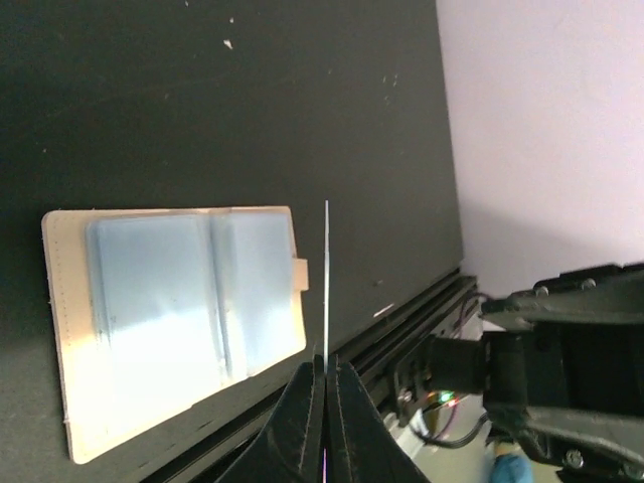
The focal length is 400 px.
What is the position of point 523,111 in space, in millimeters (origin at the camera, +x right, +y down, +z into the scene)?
(334, -221, 651)

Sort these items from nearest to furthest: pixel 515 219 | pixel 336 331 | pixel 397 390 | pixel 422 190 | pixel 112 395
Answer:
pixel 112 395 < pixel 336 331 < pixel 397 390 < pixel 422 190 < pixel 515 219

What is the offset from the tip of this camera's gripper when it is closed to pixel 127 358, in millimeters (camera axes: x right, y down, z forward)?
(-89, 19, 82)

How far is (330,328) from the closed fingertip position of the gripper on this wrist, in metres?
0.232

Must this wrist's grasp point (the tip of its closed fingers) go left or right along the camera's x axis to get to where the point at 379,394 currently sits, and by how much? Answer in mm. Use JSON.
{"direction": "right", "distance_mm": 55}

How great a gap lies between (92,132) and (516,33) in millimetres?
695

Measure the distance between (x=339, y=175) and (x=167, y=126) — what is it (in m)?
0.172

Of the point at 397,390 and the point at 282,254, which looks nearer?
the point at 282,254

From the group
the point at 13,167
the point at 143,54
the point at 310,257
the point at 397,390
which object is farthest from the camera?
the point at 397,390

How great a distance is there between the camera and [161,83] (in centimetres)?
20.6

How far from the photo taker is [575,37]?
600 mm

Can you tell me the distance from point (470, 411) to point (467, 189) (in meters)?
0.378

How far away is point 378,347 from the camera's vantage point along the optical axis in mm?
400

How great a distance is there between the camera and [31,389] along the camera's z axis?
15.1 cm

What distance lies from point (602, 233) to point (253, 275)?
0.609 meters

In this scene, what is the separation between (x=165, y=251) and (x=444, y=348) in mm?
355

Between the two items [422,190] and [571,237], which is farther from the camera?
[571,237]

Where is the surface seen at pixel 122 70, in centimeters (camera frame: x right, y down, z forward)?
(-9.7, -8.4, 18.9)

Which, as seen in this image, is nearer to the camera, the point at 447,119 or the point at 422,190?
the point at 422,190

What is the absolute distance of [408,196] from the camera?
478 millimetres

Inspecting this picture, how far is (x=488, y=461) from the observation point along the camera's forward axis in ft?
2.366

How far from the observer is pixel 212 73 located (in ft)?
0.775

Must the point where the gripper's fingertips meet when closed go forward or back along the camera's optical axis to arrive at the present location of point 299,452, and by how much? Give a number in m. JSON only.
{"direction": "back", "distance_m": 0.041}

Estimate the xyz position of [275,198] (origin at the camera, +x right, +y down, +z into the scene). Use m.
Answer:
(-0.033, -0.032, 0.277)

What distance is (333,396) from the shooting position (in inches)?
2.82

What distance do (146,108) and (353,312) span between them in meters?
0.236

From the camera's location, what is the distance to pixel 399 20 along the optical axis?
1.630ft
